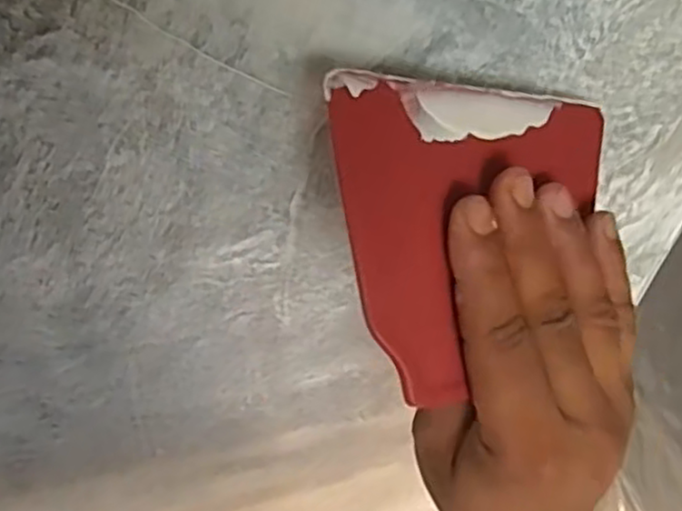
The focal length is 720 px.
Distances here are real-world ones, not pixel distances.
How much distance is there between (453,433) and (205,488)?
0.210 metres

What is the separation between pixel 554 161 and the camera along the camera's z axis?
26.9 cm

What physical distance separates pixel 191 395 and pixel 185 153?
0.144m

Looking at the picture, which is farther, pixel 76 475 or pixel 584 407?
pixel 76 475

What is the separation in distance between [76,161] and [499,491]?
0.181m

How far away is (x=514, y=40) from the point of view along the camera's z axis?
26.1 cm

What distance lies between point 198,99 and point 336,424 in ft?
0.776

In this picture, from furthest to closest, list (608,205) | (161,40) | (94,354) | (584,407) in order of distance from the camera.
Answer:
(608,205)
(94,354)
(584,407)
(161,40)

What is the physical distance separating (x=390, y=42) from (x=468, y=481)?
0.155m

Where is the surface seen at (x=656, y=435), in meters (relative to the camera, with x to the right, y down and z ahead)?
(0.298, 0.170, 0.679)

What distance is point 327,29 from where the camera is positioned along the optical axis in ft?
0.768

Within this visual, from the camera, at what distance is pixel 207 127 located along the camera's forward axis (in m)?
0.246

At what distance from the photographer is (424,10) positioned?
0.241 m

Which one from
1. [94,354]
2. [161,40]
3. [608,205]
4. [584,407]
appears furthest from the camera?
[608,205]

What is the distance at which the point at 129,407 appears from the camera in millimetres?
339

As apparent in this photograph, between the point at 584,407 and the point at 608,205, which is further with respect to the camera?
the point at 608,205

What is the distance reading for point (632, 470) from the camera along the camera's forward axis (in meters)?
0.752

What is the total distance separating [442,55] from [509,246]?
7.4 centimetres

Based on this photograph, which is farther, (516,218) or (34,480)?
(34,480)

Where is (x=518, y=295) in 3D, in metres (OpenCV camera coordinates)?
(0.059, 0.013, 0.238)

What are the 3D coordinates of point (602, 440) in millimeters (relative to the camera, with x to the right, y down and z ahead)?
(88, 62, 243)

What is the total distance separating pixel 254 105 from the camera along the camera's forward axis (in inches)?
9.68

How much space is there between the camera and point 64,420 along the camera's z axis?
0.331 meters
